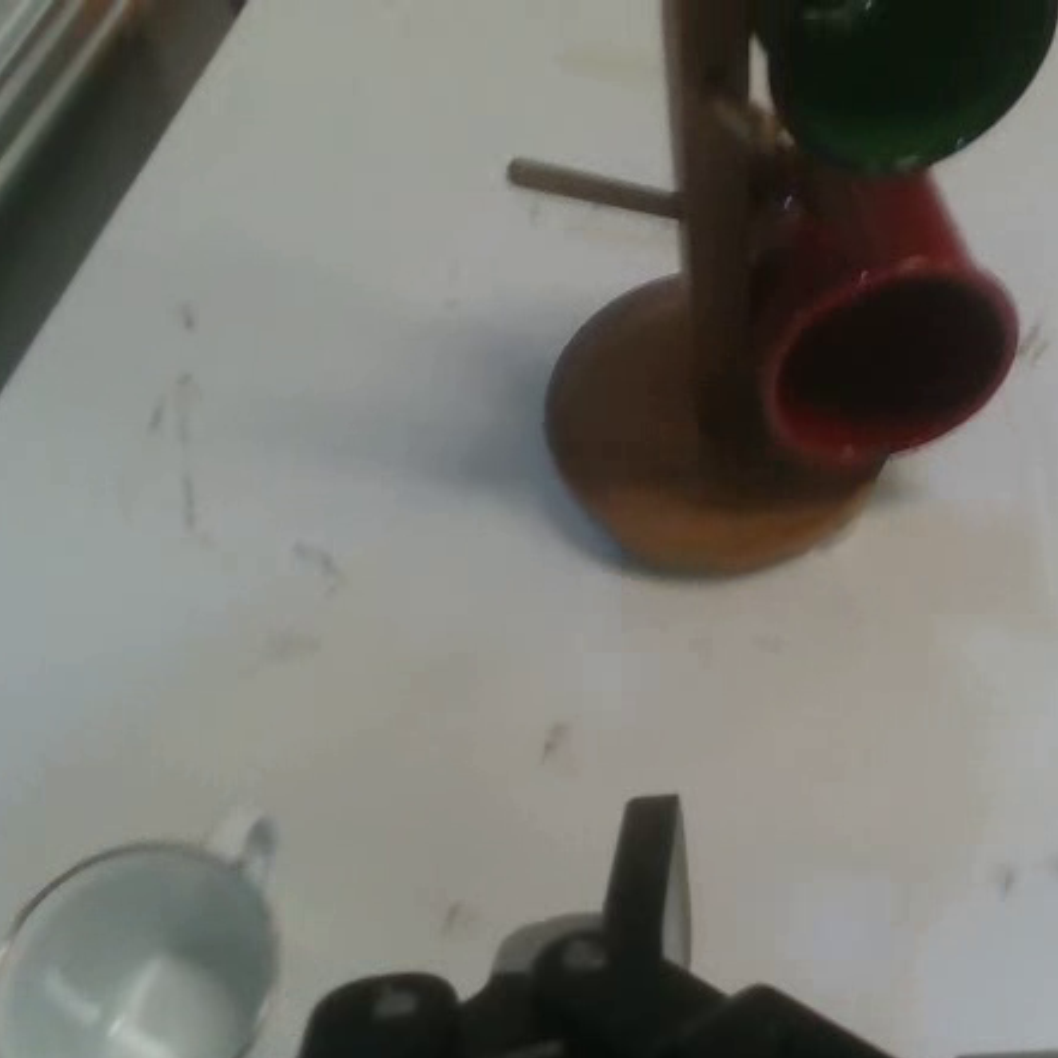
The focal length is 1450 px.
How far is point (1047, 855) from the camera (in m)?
0.537
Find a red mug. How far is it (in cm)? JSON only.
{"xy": [888, 337], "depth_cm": 58.5}
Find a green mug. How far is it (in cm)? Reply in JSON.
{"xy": [884, 85], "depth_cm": 46.5}
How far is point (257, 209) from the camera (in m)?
0.695
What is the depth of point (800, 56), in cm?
44.2
